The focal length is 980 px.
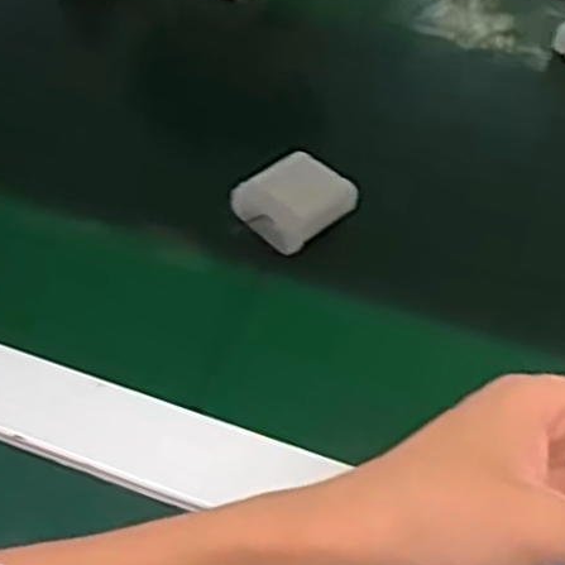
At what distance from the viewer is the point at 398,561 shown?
12.16 inches

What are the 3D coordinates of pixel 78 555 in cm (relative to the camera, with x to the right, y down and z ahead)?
(-6.2, 8.3, 29.8)

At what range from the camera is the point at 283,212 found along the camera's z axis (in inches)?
18.40

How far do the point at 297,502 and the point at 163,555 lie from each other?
0.047 metres

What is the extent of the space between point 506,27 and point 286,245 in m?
0.369

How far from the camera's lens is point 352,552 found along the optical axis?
11.96 inches

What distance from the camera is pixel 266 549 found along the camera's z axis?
299mm

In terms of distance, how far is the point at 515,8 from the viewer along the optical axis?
0.736 metres

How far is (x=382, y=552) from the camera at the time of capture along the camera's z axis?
30.6 centimetres

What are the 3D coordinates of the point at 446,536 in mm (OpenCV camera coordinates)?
(50, 77, 307)

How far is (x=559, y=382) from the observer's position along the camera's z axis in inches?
13.33

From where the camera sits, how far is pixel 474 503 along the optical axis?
30.7 cm

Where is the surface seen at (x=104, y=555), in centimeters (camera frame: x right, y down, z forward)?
(-5.4, 8.3, 29.6)

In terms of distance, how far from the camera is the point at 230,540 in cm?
29.9
